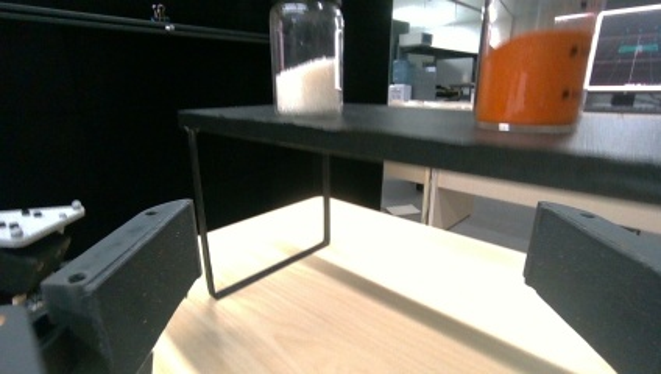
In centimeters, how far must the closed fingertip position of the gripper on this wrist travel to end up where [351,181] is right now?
137.7

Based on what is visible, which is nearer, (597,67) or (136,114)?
(136,114)

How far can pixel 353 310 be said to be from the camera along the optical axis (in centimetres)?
33.3

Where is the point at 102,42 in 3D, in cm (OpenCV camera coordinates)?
(-61.1, -38.7, 90.3)

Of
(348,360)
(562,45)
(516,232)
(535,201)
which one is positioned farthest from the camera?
(516,232)

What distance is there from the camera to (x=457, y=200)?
200.5 centimetres

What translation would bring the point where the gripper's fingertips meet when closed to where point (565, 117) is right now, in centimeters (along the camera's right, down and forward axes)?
(11.4, -4.3, 6.4)

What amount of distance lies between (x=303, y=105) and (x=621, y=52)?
1.819 m

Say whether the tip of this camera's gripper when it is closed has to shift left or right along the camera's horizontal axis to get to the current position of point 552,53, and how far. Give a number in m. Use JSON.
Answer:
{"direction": "right", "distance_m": 0.102}

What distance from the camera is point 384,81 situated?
1342 mm

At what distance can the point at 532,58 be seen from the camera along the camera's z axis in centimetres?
17.0

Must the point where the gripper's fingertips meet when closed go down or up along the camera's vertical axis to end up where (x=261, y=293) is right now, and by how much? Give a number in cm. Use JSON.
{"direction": "down", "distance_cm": 10.5}

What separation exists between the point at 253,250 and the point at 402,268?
0.190 meters

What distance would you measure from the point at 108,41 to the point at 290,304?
952 millimetres

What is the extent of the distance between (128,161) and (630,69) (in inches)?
78.47

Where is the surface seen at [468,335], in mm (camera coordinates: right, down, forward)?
(124, 133, 302)

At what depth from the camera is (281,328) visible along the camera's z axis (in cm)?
30.7

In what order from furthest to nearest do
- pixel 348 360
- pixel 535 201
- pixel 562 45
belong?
pixel 535 201 → pixel 348 360 → pixel 562 45

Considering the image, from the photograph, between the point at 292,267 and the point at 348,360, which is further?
the point at 292,267

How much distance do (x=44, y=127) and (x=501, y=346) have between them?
3.499ft

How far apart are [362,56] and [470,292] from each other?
3.627 feet

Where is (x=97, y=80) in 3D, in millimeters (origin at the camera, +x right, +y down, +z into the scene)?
(-625, -288, 906)

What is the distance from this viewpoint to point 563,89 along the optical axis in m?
0.171

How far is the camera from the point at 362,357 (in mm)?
277

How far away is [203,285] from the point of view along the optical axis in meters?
0.358

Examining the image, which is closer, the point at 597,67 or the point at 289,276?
the point at 289,276

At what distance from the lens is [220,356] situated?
10.64 inches
